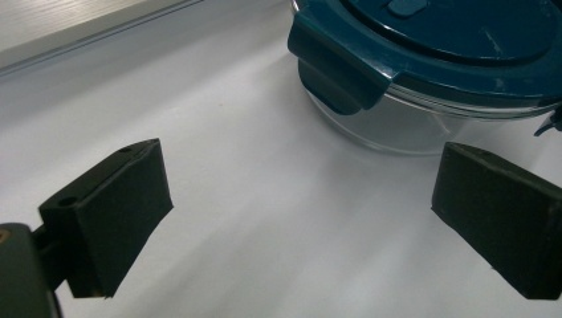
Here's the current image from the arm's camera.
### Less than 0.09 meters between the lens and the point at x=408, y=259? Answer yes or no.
no

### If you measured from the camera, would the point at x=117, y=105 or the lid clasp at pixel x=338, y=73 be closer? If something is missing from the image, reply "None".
the lid clasp at pixel x=338, y=73

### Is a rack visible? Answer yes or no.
no

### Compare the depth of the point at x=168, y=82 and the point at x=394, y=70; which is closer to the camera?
the point at x=394, y=70

